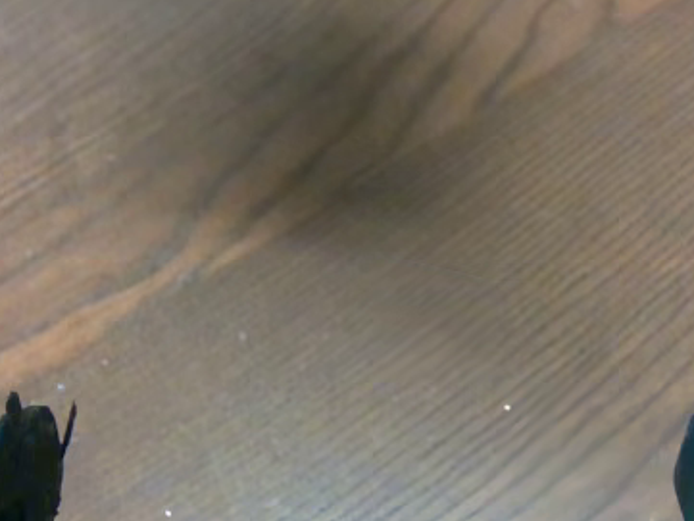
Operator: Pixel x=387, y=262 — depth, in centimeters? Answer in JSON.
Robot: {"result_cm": 27.0}
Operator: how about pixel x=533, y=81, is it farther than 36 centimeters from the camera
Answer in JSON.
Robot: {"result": false}
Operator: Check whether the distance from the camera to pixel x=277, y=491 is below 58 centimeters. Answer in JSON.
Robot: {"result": true}
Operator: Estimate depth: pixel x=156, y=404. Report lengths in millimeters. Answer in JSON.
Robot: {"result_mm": 267}
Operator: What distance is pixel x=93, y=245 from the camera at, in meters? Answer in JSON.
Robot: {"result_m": 0.282}
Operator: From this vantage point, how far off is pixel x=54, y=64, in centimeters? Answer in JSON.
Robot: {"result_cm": 30.2}
